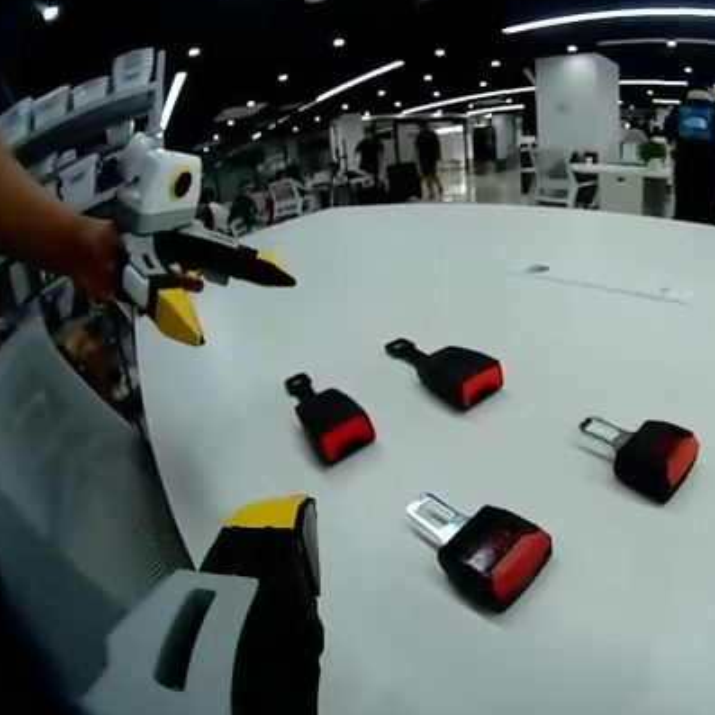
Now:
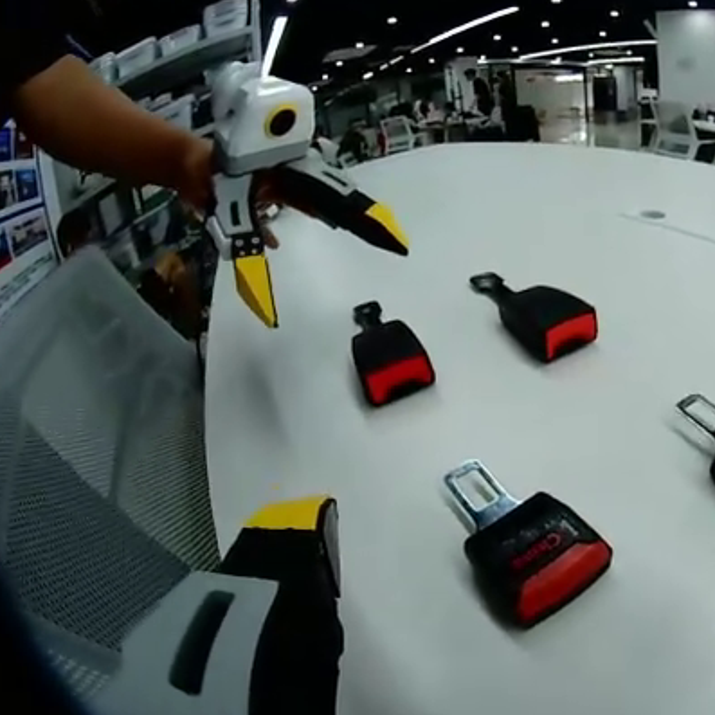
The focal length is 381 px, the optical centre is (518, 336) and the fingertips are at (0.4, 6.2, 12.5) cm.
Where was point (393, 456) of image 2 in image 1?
[356, 502]
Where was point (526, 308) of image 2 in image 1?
[440, 367]
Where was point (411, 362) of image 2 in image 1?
[354, 422]
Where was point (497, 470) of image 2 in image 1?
[445, 499]
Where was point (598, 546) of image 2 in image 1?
[541, 534]
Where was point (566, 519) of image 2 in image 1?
[512, 520]
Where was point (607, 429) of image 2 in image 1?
[525, 454]
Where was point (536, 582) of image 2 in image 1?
[503, 567]
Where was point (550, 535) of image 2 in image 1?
[503, 532]
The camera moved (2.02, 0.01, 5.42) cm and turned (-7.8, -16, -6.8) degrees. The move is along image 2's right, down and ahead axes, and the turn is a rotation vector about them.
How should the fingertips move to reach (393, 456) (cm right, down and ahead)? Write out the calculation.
In image 1: (356, 502)
Lens distortion: too large to triangulate
Depth ≈ 21.1 cm
Right of the camera ≈ -7.4 cm
Down from the camera ≈ 7.2 cm
From the fingertips = (right, down, depth) − fingertips = (-7.4, 7.2, 21.1) − (0.4, 6.2, 12.5) = (-7.8, 1.0, 8.6) cm
Between the fingers? no
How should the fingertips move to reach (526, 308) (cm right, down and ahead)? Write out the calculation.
In image 1: (440, 367)
Lens distortion: small
Without the rotation = (440, 367) rotated by (7.8, 16, 6.8) degrees = (547, 312)
Parallax in x = 547 − 526 = 21 px
Pixels from centre = 547 − 518 = 29 px
Depth = (focal length × move right − pixels from centre × move ahead) / parallax = (381 × 2.02 − 29 × 5.42) / 21 = (769.62 − 157.18) / 21 = 612.44 / 21 = 29.2 cm
Right of the camera = (x − centre x) × depth / focal length = (526 − 518) × 29.2 / 381 = 0.6 cm
Down from the camera = (y − centre y) × depth / focal length = (308 − 336) × 29.2 / 381 = -2.1 cm
From the fingertips = (right, down, depth) − fingertips = (0.6, -2.1, 29.2) − (0.4, 6.2, 12.5) = (0.2, -8.3, 16.7) cm
Between the fingers? no
